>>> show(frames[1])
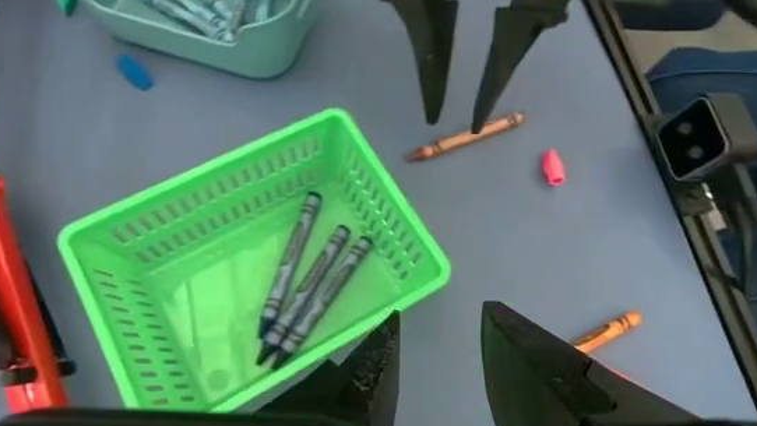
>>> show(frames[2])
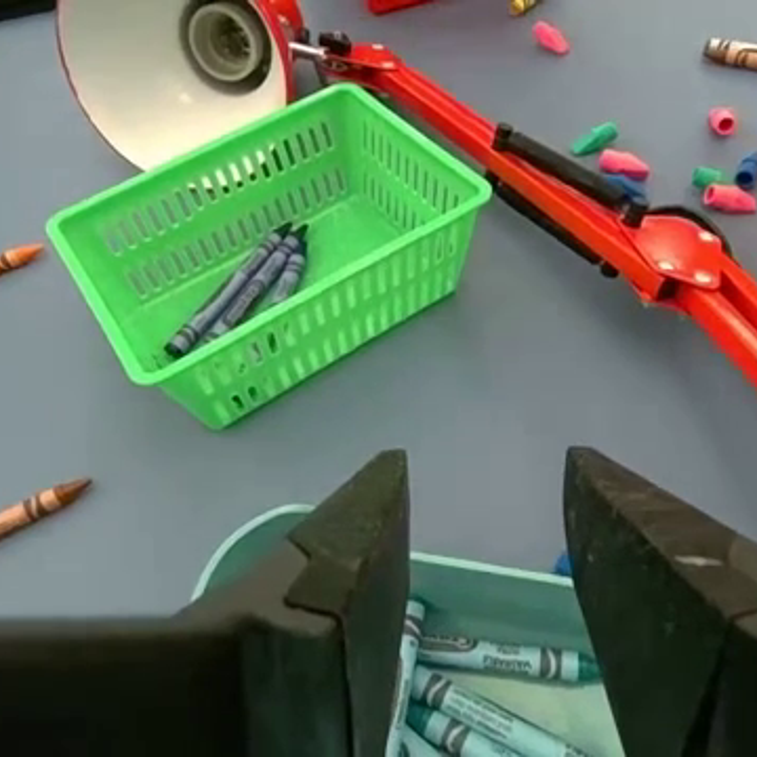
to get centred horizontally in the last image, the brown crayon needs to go right.
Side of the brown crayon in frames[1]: right.
